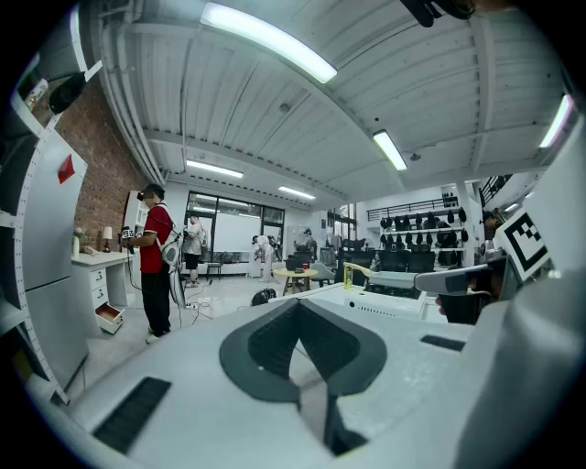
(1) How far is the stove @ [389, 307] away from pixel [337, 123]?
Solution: Somewhere around 2.31m.
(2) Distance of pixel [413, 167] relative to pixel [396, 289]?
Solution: It's about 3.44m.
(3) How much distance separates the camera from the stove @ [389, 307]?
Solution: I'd estimate 0.34m.
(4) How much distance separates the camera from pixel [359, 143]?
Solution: 2.05m or so.
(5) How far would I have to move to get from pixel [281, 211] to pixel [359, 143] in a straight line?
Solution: My estimate is 3.65m.
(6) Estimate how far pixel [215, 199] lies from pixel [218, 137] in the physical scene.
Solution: My estimate is 2.27m.
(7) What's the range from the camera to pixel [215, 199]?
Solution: Approximately 3.87m.
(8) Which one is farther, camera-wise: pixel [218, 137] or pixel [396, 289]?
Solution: Pixel [218, 137] lies farther out.
